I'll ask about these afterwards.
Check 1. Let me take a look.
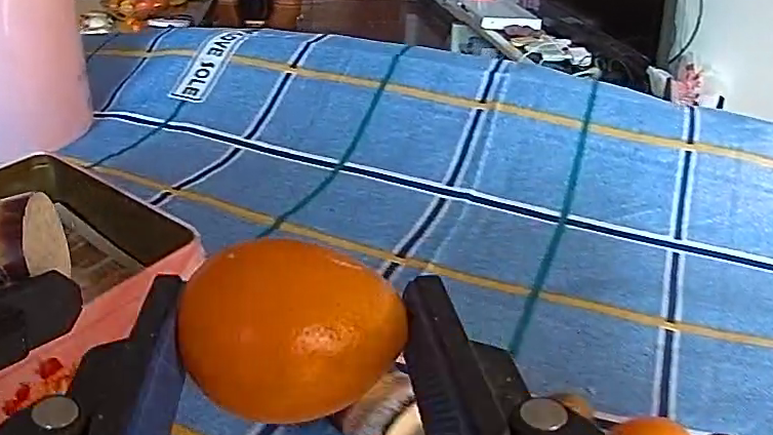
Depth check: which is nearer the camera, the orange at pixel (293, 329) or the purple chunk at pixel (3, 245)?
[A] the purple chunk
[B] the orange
[B] the orange
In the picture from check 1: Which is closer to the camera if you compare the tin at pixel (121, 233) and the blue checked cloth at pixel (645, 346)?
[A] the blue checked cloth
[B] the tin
[A] the blue checked cloth
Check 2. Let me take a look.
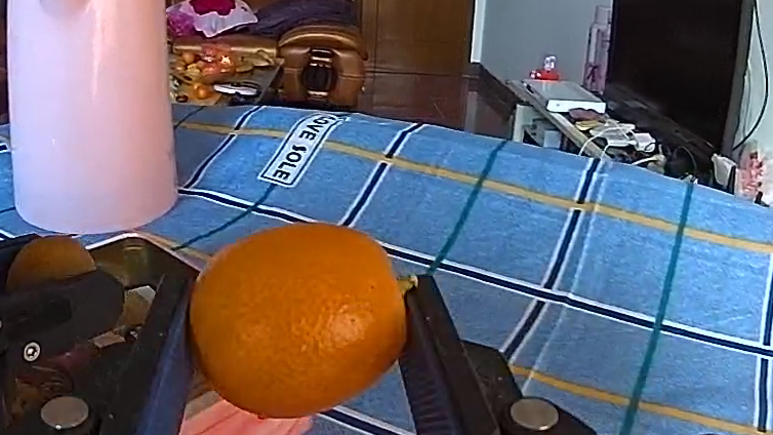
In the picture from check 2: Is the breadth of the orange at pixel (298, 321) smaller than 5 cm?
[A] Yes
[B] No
[A] Yes
